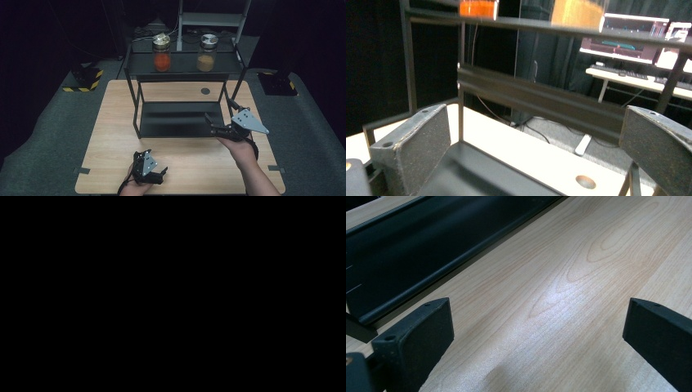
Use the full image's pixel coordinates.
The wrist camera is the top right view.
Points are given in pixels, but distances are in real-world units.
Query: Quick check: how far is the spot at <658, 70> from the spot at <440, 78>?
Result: 173 centimeters
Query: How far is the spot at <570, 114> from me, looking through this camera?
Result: 25 centimeters
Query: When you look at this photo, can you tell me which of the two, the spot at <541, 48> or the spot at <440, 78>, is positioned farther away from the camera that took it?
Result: the spot at <541, 48>
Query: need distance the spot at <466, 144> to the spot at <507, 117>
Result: 118 centimeters
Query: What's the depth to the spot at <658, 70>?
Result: 146 centimeters
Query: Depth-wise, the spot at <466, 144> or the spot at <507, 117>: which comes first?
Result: the spot at <466, 144>
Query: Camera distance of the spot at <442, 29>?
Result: 118 centimeters
